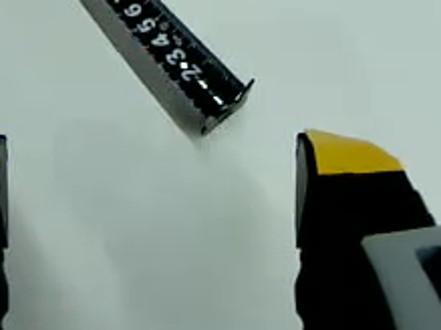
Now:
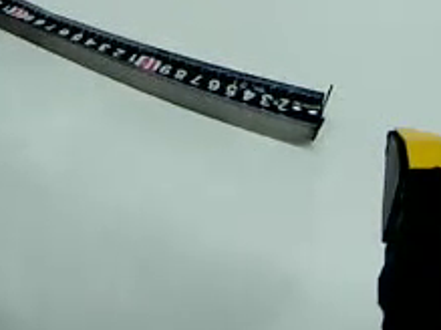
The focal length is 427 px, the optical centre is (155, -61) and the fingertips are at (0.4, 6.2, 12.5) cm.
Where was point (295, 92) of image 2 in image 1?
[213, 64]
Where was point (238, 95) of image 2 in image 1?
[149, 35]
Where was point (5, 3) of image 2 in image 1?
out of view
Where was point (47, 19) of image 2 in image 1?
out of view
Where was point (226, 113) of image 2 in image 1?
[127, 49]
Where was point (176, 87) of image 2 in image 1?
out of view
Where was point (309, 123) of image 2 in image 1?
[202, 113]
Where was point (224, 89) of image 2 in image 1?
[140, 20]
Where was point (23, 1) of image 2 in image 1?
out of view
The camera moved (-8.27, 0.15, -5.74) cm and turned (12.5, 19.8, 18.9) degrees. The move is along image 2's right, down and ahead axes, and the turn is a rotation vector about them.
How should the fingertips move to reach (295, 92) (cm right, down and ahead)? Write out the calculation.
Same point in image 1: (213, 64)
Lens distortion: noticeable, but triangulation still works here
Corrected for the turn = (213, 64) rotated by (-12.5, -19.8, -18.9) degrees = (122, 169)
Shift in x = 122 − 295 = -173 px
Pixels from centre = 122 − 155 = -33 px
Depth = (focal length × move right − pixels from centre × move ahead) / shift = (427 × (-8.27) − (-33) × (-5.74)) / (-173) = (-3531.29 − 189.42) / (-173) = -3720.71 / (-173) = 21.5 cm
Right of the camera ≈ 7.7 cm
Down from the camera ≈ 8.4 cm
From the fingertips = (right, down, depth) − fingertips = (7.7, 8.4, 21.5) − (0.4, 6.2, 12.5) = (7.3, 2.2, 9.0) cm
Is that point where the fingertips would close? no
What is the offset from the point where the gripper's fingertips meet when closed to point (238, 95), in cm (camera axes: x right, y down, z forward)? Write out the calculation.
Same point in image 1: (149, 35)
Lens distortion: noticeable, but triangulation still works here
Corrected for the turn = (149, 35) rotated by (-12.5, -19.8, -18.9) degrees = (44, 170)
Shift in x = 44 − 238 = -194 px
Pixels from centre = 44 − 155 = -111 px
Depth = (focal length × move right − pixels from centre × move ahead) / shift = (427 × (-8.27) − (-111) × (-5.74)) / (-194) = (-3531.29 − 637.14) / (-194) = -4168.43 / (-194) = 21.5 cm
Right of the camera ≈ 4.5 cm
Down from the camera ≈ 8.4 cm
From the fingertips = (right, down, depth) − fingertips = (4.5, 8.4, 21.5) − (0.4, 6.2, 12.5) = (4.1, 2.2, 9.0) cm
Is that point where the fingertips would close? no
